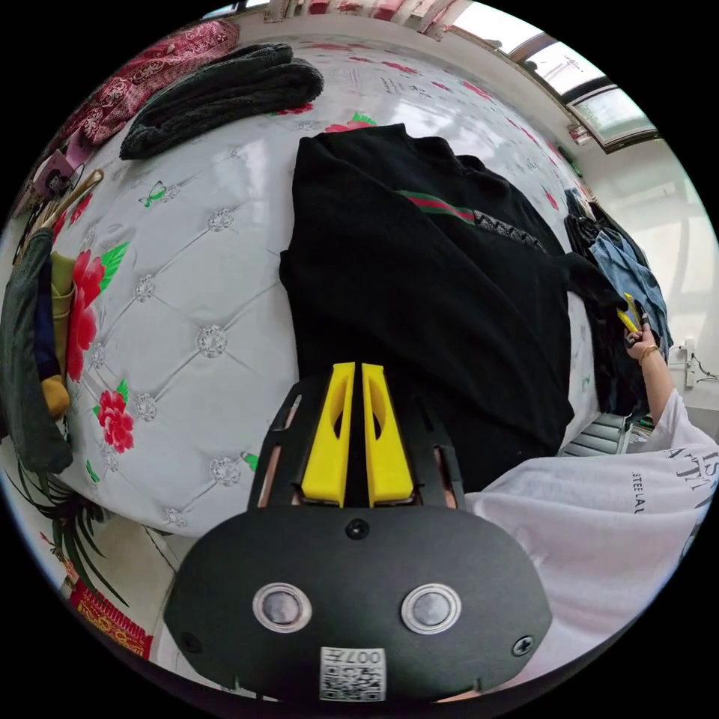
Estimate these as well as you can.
- Who's farther from the camera here, the spot at pixel (372, 224) or the spot at pixel (445, 212)? Tell me briefly.
- Farther: the spot at pixel (445, 212)
- distance from the spot at pixel (372, 224) to the spot at pixel (529, 255)? Tell me briefly.
- My estimate is 18.9 inches.
- camera to the spot at pixel (187, 335) distance pls
Tell me briefly.
- 10.5 inches from the camera.
- Which is closer to where the photo was taken from, the spot at pixel (529, 255) or the spot at pixel (395, 209)? Tell me briefly.
- The spot at pixel (395, 209) is the nearer one.
- need distance the spot at pixel (445, 212) to the spot at pixel (187, 335)
Tell me briefly.
- My estimate is 21.3 inches.
- From the camera, how far is the spot at pixel (256, 295)? Tell me briefly.
- Depth: 11.6 inches.
